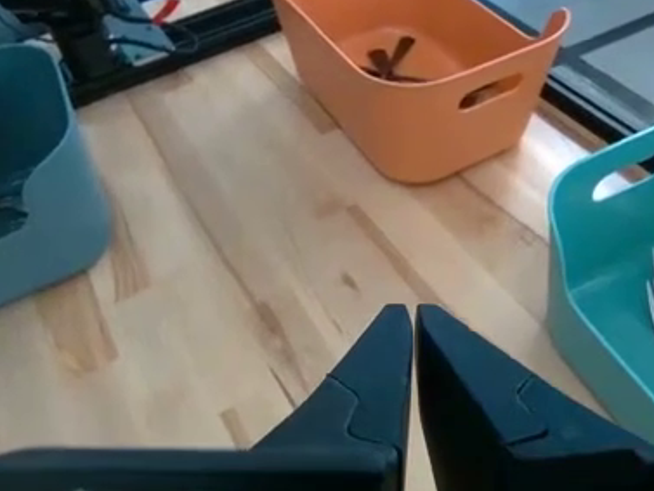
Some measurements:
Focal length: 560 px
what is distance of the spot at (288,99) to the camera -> Approximately 59.6 cm
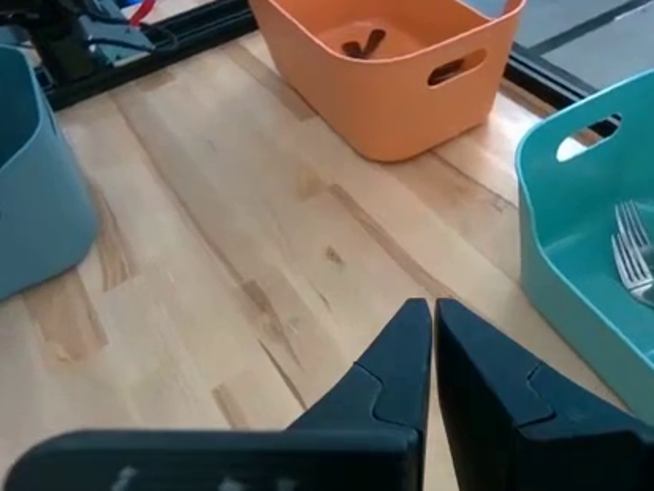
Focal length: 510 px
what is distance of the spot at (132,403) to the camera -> Approximately 36.5 cm
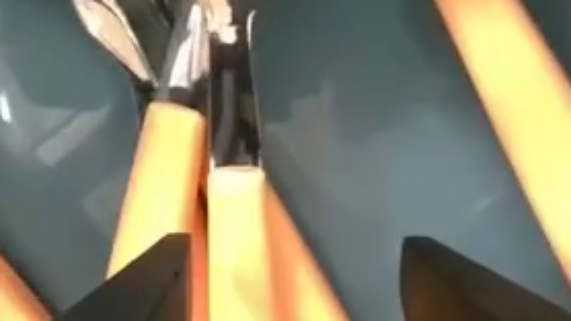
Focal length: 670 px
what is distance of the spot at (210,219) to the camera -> Approximately 11.4 cm
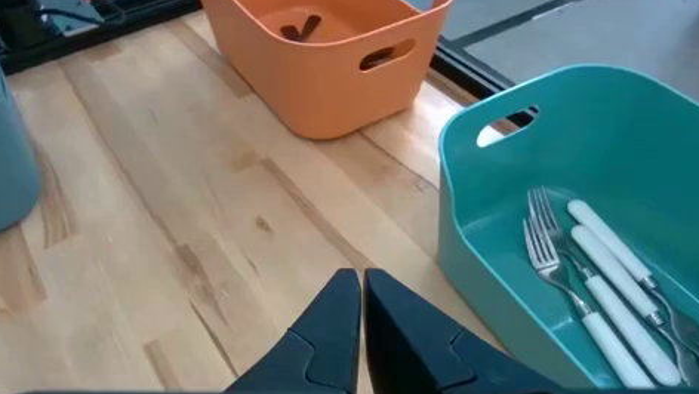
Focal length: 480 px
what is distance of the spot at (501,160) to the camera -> Approximately 38.4 cm
